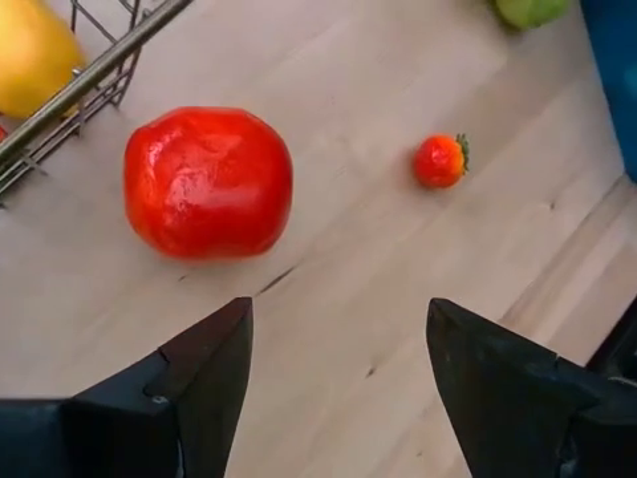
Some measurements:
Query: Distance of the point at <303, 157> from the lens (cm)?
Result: 26.2
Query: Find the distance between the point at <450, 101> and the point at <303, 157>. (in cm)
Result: 12.1
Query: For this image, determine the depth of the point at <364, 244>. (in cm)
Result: 27.9
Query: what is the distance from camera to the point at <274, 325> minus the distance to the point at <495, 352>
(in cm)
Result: 17.8
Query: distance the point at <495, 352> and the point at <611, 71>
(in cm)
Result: 38.9
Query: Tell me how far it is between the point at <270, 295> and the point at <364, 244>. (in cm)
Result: 7.0
